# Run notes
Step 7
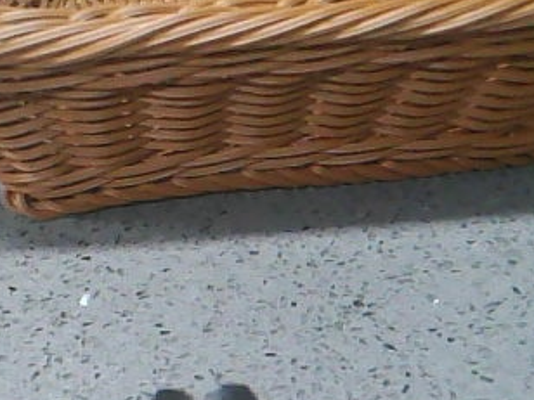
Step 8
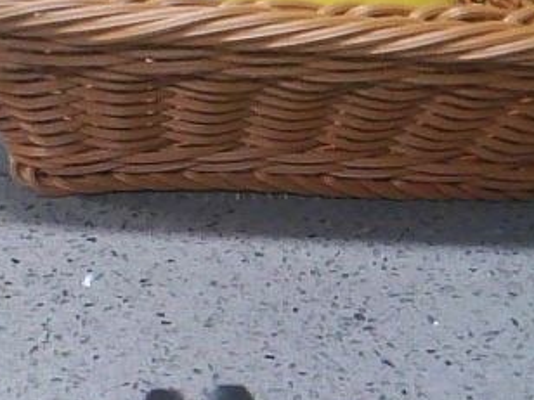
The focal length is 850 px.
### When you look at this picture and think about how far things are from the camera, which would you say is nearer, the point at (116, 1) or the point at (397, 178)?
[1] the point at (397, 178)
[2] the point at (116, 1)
2

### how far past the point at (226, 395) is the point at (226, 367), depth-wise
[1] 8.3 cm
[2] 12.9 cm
1

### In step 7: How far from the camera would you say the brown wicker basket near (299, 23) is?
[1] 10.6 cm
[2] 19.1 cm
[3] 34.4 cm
2

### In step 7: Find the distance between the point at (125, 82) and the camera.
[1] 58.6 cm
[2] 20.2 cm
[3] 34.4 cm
2

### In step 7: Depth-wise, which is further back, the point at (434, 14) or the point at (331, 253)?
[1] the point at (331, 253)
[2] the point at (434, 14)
1

